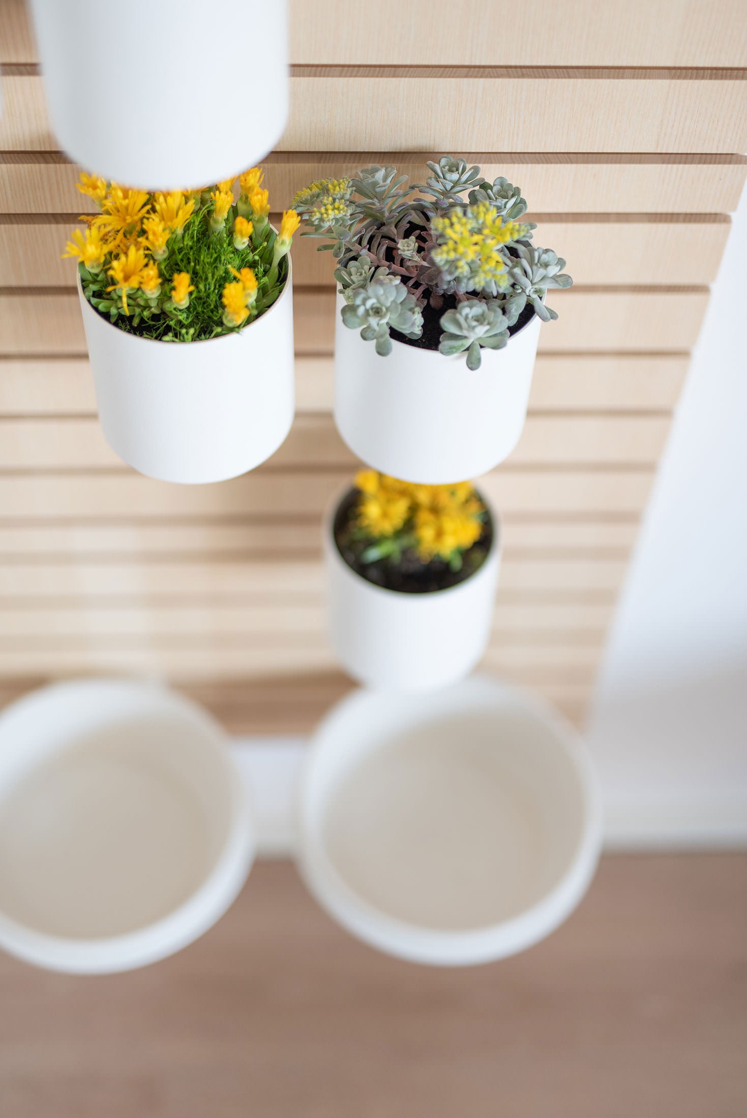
From one end to the other, the yellow flower cluster @ (163,220) is roughly 5 inches.
The width across the hanging white planter @ (448,822) works out to 9 inches.
Of the hanging white planter @ (448,822) and the yellow flower cluster @ (163,220), nearest the camera position is the yellow flower cluster.
